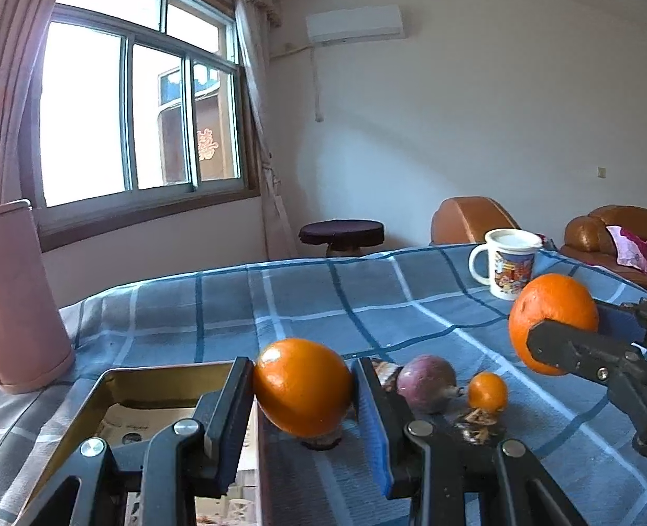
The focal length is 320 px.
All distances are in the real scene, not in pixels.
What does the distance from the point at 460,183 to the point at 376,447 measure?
2.67 m

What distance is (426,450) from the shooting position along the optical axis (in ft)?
0.22

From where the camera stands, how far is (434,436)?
7.2cm

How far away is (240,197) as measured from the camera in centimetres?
225.5

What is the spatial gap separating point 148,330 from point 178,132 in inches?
68.10

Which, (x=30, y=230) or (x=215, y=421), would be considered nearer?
(x=215, y=421)

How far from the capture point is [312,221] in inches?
110.81

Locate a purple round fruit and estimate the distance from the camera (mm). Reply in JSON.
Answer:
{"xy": [428, 383], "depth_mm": 232}

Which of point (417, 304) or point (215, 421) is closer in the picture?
point (215, 421)

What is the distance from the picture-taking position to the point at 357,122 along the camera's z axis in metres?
2.49

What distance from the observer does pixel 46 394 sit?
0.803ft

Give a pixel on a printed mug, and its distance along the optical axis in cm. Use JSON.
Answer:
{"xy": [509, 265], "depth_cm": 44.4}

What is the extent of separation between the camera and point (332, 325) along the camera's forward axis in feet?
1.37

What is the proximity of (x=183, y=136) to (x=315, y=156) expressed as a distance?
1.21 metres

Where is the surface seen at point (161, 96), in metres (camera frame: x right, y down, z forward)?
(-0.915, -0.985, 1.517)

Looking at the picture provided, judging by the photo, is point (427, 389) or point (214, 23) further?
point (214, 23)

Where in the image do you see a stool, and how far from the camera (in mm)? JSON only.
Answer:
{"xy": [341, 234], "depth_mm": 2192}

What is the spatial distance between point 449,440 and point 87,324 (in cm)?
50.5

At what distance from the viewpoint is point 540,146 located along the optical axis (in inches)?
83.20

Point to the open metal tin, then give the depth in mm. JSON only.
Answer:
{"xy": [140, 383], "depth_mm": 248}

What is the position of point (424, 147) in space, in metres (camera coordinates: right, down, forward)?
(0.825, -0.934, 2.405)
